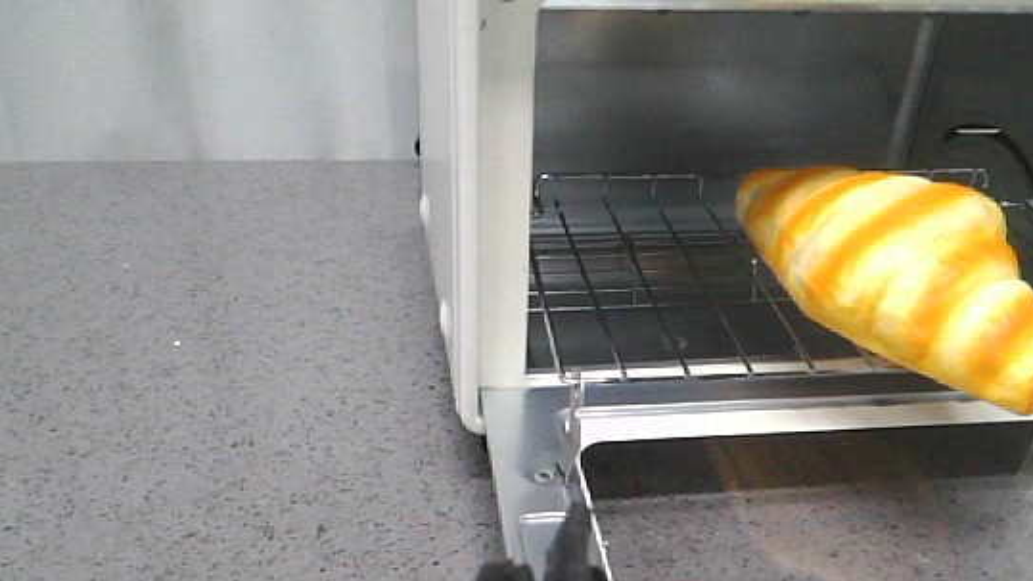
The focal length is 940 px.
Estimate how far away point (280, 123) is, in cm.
69.1
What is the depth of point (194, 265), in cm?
54.8
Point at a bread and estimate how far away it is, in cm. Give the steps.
Location: (897, 259)
Edge pixels: (868, 350), (942, 183)
Span in pixels = sqrt((942 - 868)^2 + (350 - 183)^2) = 183 px
Real span: about 6.7 cm
Depth = focal length * real span / span in pixels = 940 * 6.7 / 183 = 34.4 cm
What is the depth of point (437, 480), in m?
0.391
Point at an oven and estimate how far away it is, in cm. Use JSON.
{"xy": [880, 564], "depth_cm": 35.6}
